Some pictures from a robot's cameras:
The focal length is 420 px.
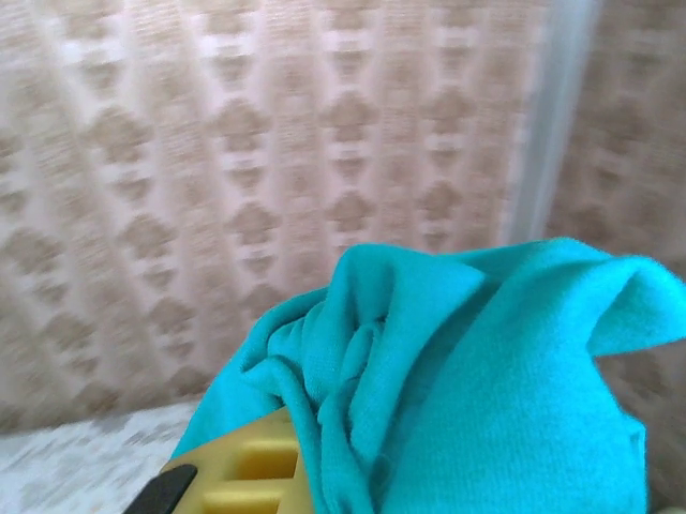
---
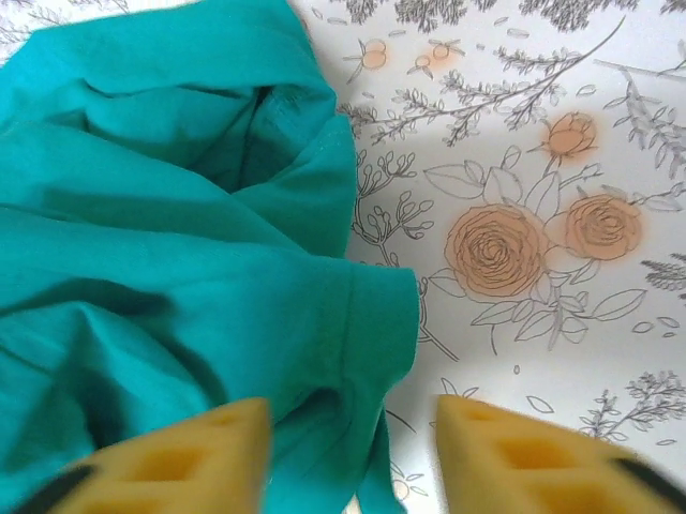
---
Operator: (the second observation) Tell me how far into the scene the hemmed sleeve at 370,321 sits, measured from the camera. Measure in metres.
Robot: 0.11 m
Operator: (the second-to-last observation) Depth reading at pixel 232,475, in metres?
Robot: 0.06 m
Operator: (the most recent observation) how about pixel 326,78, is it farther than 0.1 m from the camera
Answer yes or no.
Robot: yes
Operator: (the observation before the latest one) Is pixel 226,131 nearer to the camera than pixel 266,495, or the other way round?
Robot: pixel 266,495
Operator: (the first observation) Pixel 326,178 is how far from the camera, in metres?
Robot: 0.58 m
